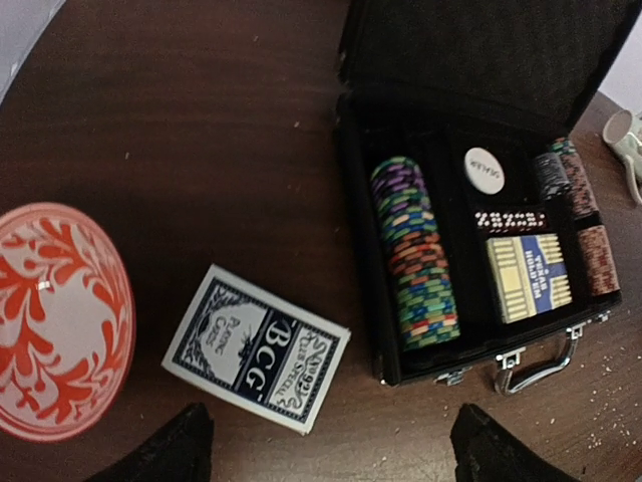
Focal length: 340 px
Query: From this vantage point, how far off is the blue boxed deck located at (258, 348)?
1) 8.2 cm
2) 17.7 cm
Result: 2) 17.7 cm
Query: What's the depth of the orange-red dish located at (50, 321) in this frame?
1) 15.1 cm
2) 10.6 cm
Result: 1) 15.1 cm
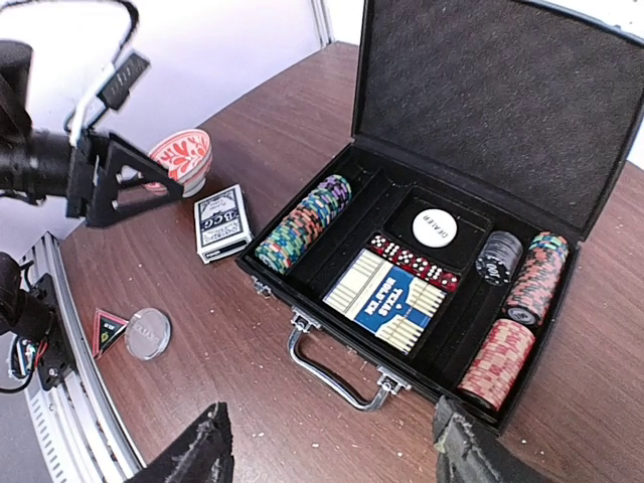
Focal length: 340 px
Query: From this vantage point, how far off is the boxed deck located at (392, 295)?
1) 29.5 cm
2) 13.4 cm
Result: 1) 29.5 cm
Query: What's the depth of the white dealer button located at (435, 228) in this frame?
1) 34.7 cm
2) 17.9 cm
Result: 1) 34.7 cm
